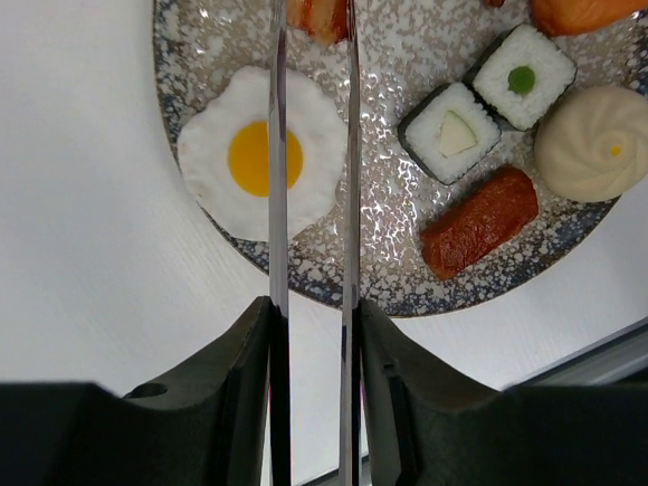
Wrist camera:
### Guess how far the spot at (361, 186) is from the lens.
25.0cm

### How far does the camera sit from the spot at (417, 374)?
8.4cm

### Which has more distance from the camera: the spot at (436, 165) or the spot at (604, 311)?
The spot at (604, 311)

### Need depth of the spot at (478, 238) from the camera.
24.3cm

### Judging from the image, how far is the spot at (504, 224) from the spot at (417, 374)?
18.4cm

